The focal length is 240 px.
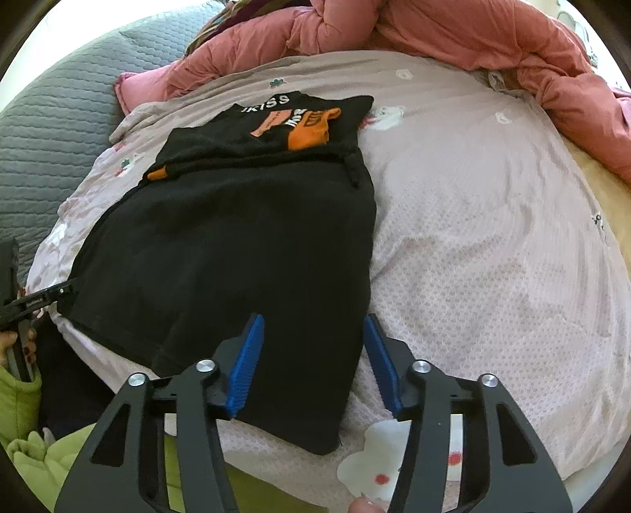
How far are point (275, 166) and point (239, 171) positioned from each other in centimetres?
4.5

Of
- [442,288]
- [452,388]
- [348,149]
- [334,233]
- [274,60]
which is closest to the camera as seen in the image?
[452,388]

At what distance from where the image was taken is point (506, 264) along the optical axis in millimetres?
129

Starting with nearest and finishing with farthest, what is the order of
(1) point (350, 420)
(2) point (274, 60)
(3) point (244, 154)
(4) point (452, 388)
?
(4) point (452, 388)
(1) point (350, 420)
(3) point (244, 154)
(2) point (274, 60)

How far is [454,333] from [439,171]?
0.162m

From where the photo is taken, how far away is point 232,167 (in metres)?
0.279

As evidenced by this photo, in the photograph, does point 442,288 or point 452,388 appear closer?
point 452,388

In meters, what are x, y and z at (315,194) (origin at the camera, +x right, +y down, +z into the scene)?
(0.002, -0.051, 0.188)

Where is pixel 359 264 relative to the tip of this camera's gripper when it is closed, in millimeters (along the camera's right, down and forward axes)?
(26, -34, 12)

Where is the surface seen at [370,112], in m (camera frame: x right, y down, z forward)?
(0.087, -0.221, 0.309)

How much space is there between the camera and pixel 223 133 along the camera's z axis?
1.095 feet

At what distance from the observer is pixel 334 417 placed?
0.356 feet

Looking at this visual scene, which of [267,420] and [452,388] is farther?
[267,420]

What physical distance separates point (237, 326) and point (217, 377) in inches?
2.90

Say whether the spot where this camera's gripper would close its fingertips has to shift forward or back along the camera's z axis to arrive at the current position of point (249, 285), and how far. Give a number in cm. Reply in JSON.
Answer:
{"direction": "forward", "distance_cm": 3.2}

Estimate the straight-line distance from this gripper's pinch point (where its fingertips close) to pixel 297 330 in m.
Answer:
0.013

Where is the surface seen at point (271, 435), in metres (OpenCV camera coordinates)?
(-0.025, 0.104, 0.115)

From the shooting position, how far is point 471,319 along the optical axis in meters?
0.116

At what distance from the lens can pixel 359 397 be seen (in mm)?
112

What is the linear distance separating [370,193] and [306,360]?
129mm

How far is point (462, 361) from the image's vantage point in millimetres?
104

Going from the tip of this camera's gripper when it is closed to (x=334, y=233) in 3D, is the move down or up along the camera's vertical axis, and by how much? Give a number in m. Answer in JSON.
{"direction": "up", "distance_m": 0.054}

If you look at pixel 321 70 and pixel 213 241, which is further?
pixel 321 70

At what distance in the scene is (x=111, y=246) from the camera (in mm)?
233

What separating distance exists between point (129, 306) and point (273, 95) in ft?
1.334

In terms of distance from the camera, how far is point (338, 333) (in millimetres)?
127

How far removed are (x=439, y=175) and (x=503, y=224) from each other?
0.080 metres
